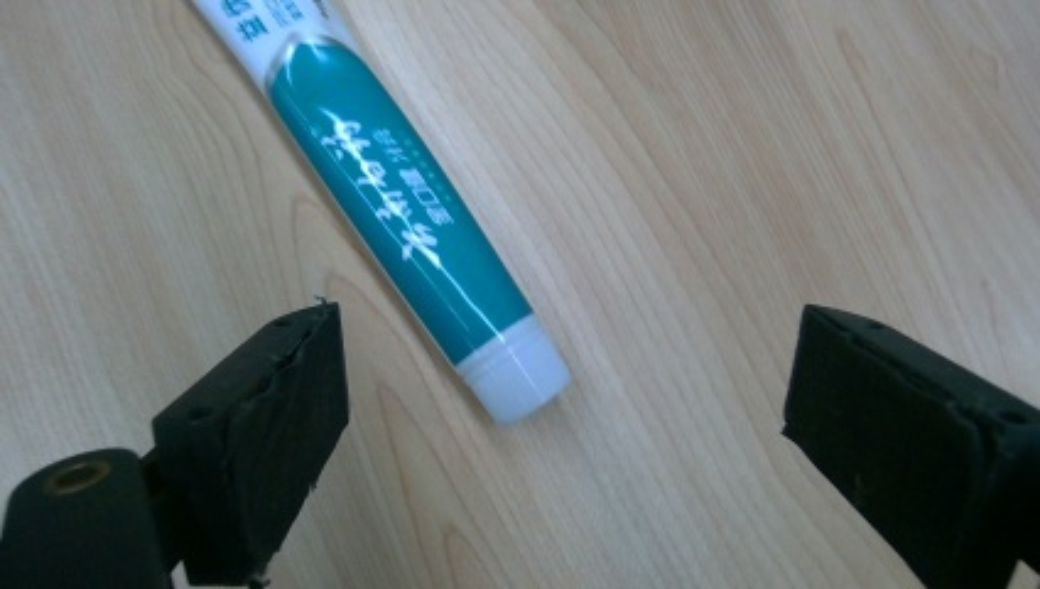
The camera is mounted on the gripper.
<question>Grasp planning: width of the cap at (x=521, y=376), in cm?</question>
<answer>Looks like 2.6 centimeters.</answer>
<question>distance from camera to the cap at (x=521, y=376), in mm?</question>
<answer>Close to 151 millimeters.</answer>
